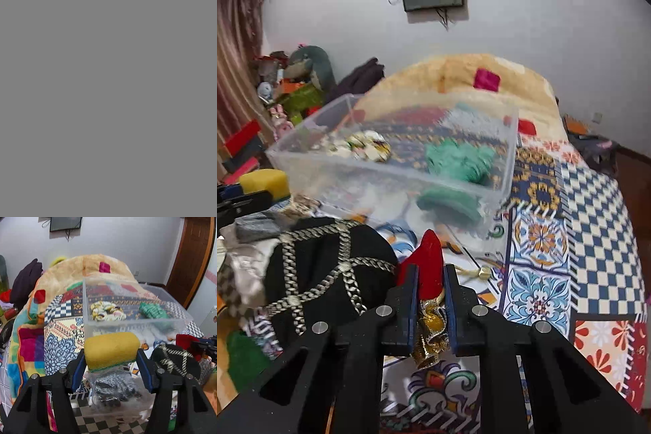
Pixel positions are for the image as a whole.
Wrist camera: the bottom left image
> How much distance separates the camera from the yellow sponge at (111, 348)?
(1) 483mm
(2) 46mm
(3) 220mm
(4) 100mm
4
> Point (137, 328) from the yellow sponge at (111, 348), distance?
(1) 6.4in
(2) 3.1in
2
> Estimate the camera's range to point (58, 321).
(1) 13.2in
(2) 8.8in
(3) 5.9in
2
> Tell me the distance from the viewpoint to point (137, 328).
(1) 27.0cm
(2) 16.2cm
2
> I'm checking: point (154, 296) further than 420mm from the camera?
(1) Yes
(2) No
2
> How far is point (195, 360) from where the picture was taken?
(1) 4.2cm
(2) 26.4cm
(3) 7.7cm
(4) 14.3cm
4
